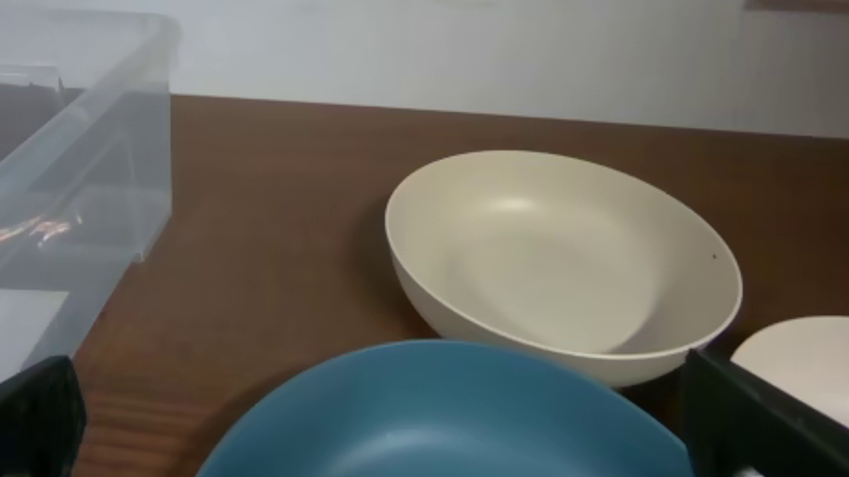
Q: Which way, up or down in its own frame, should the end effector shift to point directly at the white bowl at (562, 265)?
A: It's down.
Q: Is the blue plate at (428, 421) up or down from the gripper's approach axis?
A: Shift down.
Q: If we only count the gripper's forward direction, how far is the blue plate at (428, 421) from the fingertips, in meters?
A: I'd say 0.126 meters.
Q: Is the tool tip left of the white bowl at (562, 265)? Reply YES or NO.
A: YES
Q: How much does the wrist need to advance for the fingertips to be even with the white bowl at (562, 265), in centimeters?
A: The white bowl at (562, 265) is 26.8 centimeters ahead.
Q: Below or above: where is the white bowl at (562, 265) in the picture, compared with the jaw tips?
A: In the picture, the white bowl at (562, 265) is above the jaw tips.
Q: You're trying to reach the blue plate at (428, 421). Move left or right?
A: From what I can see, right.
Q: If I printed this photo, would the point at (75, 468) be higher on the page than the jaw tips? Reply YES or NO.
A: NO.
